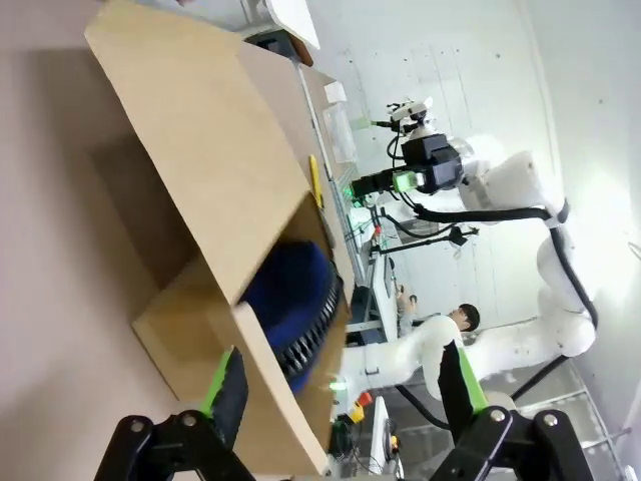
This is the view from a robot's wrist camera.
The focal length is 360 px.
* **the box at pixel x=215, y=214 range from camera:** 21 cm
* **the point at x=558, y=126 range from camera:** 265 cm
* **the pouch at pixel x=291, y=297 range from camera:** 31 cm
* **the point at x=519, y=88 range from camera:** 269 cm
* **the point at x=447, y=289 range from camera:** 367 cm
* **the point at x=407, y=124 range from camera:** 60 cm
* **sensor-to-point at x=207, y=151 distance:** 23 cm
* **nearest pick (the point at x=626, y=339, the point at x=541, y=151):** the point at x=626, y=339
